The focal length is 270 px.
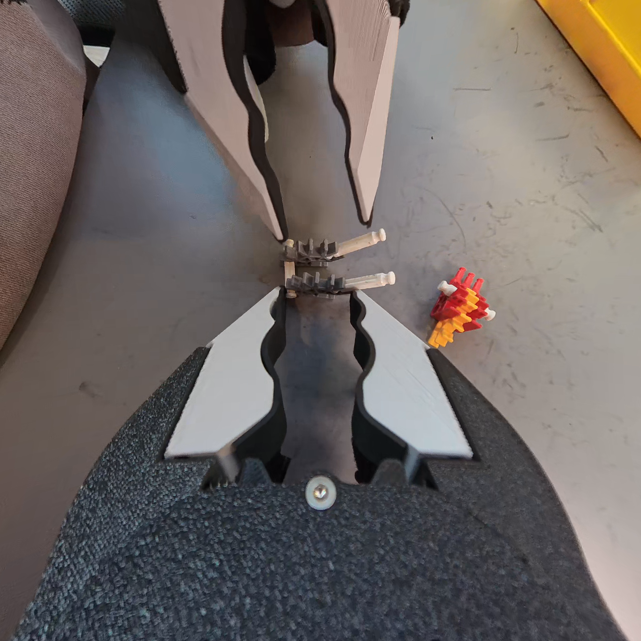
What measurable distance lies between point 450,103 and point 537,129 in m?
0.066

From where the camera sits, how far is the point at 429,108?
19.0 cm

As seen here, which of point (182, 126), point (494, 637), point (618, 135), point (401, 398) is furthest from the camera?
point (618, 135)

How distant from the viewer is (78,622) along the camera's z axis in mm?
38

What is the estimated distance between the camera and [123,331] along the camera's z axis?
14.4 centimetres

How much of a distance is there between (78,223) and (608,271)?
13.01 inches

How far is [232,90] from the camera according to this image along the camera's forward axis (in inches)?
3.90

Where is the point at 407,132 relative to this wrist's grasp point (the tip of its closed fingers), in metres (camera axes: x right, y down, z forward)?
(0.060, -0.115, 0.032)

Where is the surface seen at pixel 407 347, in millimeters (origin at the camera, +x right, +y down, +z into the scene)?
(31, 10, 95)

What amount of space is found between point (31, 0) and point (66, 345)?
6.63 inches

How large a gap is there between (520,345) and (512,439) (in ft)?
0.406

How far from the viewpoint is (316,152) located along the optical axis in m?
0.175

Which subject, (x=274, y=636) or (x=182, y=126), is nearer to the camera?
(x=274, y=636)

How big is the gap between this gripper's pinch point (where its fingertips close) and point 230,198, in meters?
0.082

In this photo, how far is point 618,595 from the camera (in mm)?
142

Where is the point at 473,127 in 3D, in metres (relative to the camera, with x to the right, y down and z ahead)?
(0.109, -0.137, 0.191)

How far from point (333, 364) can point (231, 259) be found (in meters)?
0.084

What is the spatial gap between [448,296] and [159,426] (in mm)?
146

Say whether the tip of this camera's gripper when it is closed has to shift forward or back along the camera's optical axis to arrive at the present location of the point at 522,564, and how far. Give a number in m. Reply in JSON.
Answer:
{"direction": "back", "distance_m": 0.109}

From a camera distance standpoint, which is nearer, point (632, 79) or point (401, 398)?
point (401, 398)

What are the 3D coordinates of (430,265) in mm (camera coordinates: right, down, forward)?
(69, -34, 168)

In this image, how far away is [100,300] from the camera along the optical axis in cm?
14.6

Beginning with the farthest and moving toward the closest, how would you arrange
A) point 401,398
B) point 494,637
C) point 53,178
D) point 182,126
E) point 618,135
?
point 618,135 > point 182,126 > point 53,178 > point 401,398 > point 494,637

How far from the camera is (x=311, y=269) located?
160 millimetres

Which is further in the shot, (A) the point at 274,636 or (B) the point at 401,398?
(B) the point at 401,398

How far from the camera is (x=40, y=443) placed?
0.429 feet

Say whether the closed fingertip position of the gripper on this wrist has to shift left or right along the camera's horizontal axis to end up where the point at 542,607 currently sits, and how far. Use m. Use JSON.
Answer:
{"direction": "right", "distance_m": 0.032}
